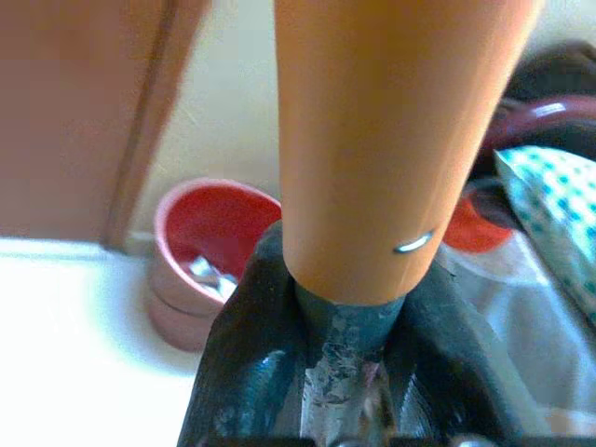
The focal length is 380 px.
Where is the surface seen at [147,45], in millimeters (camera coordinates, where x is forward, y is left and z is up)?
(502, 207, 235)

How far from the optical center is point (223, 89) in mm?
585

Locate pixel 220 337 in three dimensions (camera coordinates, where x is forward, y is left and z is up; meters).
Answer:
(0.062, 0.014, -0.019)

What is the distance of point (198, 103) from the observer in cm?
59.6

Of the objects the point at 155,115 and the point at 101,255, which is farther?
the point at 101,255

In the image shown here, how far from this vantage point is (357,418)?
0.088 m

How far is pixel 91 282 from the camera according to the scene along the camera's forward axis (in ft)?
2.546

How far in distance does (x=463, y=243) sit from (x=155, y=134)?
1.821ft

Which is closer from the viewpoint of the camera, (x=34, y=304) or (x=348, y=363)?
(x=348, y=363)

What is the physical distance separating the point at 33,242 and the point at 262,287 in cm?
87.7

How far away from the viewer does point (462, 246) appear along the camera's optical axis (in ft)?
2.183

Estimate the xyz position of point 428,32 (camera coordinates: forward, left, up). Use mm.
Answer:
(42, -14, 21)

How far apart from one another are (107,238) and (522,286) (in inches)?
30.99

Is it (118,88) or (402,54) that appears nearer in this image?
(402,54)

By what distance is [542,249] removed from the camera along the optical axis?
58.9cm

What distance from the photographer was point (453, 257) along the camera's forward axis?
0.676 m

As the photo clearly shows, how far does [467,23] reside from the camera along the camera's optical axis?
41 mm

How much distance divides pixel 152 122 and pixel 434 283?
2.018 ft

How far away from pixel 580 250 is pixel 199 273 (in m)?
0.696

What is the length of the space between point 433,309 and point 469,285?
0.643m

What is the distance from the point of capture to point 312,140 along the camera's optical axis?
55mm

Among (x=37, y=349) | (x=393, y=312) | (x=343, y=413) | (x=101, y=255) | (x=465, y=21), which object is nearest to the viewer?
(x=465, y=21)

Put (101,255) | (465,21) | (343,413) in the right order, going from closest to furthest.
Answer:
1. (465,21)
2. (343,413)
3. (101,255)
